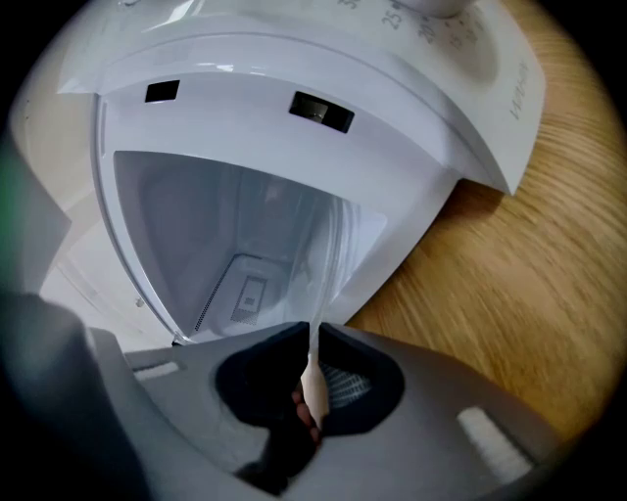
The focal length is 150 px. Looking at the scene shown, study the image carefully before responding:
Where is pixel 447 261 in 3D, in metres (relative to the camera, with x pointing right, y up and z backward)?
(0.092, -0.008, -0.082)

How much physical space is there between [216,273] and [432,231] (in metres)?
0.410

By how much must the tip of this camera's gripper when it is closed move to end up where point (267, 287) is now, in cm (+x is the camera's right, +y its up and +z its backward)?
(-12.3, -5.2, -29.3)

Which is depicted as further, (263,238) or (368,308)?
(263,238)

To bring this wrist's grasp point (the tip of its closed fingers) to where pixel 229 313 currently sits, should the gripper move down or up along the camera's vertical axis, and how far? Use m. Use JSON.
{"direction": "down", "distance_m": 0.092}

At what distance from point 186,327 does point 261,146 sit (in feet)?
1.009

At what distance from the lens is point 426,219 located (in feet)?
0.261

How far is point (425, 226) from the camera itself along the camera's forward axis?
82 mm

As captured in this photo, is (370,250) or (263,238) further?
(263,238)

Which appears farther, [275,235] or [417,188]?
[275,235]

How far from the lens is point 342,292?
118 mm

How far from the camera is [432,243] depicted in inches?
3.83

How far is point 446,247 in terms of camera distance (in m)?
0.085

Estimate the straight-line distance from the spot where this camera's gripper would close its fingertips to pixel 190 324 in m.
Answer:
0.261

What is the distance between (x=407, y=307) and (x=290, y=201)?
32.2 cm

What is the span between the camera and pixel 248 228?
38.0 centimetres

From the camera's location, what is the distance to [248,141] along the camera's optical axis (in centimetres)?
5.4

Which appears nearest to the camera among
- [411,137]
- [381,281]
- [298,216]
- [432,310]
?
[411,137]

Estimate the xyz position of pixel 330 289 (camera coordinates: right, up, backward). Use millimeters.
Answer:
(16, -37, -138)

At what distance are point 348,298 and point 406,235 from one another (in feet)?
0.233

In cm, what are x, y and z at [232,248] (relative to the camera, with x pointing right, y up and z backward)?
(-23.5, 0.6, -39.5)

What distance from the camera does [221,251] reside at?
1.148 ft

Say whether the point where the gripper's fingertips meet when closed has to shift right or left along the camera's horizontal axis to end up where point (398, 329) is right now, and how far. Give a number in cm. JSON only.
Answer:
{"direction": "right", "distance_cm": 7.7}

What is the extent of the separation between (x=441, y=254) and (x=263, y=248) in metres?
0.414

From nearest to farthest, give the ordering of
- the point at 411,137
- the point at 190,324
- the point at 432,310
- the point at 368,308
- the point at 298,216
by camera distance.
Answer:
the point at 411,137 → the point at 432,310 → the point at 368,308 → the point at 190,324 → the point at 298,216

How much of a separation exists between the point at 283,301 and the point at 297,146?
34.6cm

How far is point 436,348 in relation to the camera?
69 millimetres
